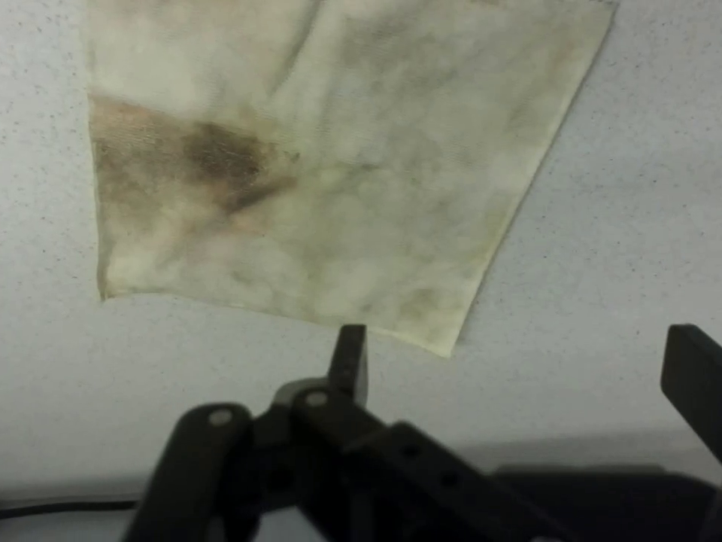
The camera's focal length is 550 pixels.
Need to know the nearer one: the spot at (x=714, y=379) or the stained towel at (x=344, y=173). The spot at (x=714, y=379)
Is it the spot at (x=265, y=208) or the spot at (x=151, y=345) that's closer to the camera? The spot at (x=265, y=208)
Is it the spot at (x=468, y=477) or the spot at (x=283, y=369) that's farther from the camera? The spot at (x=283, y=369)
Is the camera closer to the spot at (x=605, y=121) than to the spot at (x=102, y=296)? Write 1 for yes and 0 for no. 1
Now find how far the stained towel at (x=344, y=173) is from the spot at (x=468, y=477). 31.8 cm
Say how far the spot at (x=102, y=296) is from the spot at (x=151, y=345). 6.3 cm
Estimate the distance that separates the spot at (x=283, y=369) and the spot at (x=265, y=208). 17.7 cm
